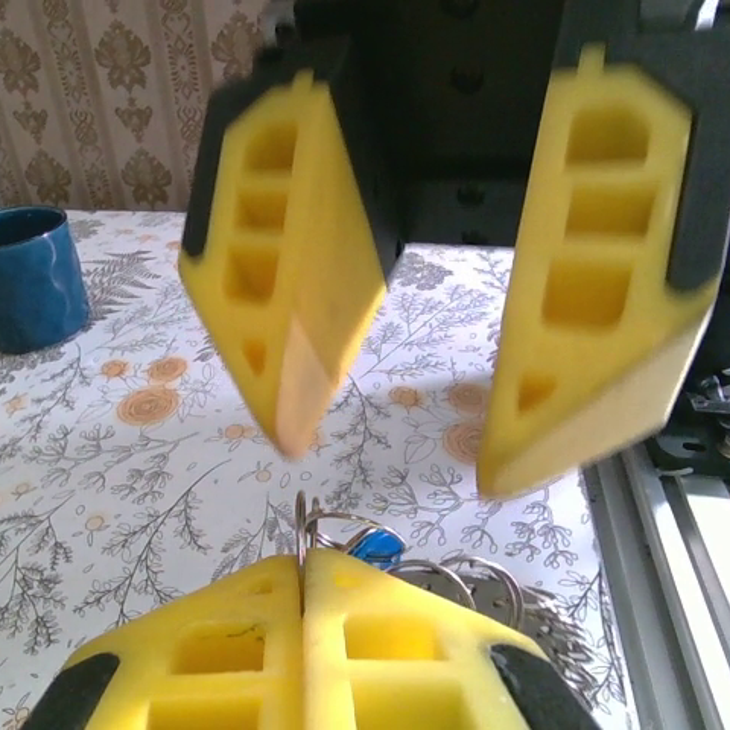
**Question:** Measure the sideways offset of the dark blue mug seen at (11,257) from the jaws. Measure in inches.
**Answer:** Something like 7.5 in left.

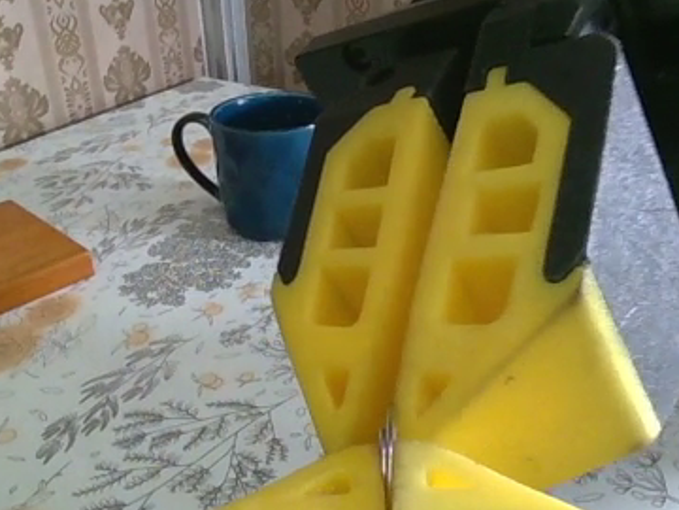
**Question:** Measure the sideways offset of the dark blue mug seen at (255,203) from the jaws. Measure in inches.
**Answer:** Something like 3.5 in left.

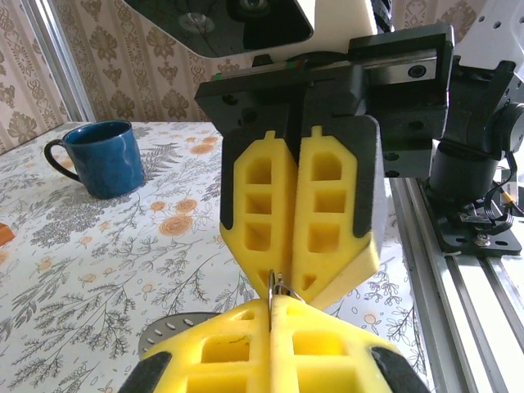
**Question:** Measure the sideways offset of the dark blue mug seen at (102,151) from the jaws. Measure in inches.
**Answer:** Something like 8.2 in left.

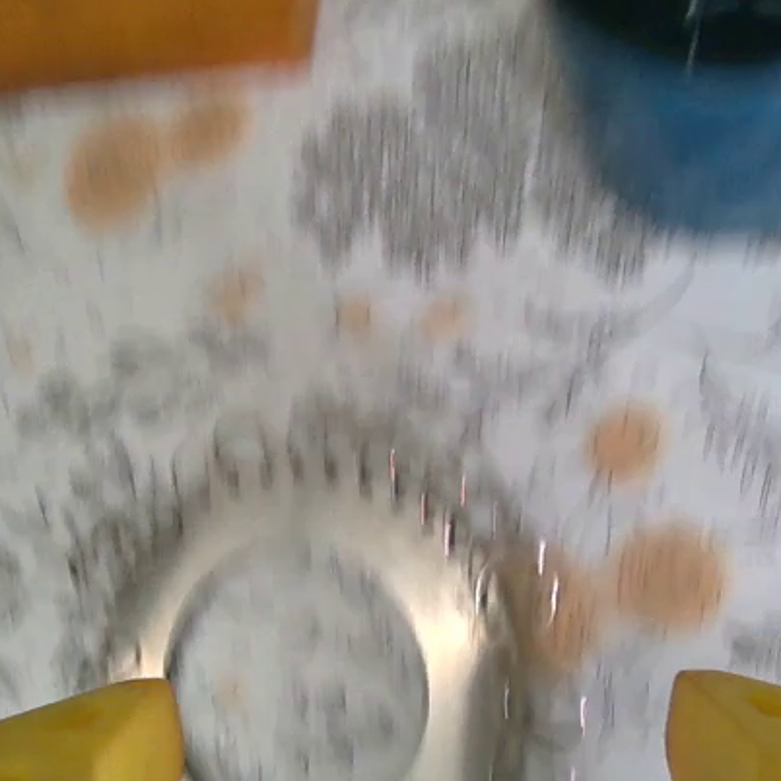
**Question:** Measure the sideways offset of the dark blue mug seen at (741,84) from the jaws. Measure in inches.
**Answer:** Something like 2.3 in right.

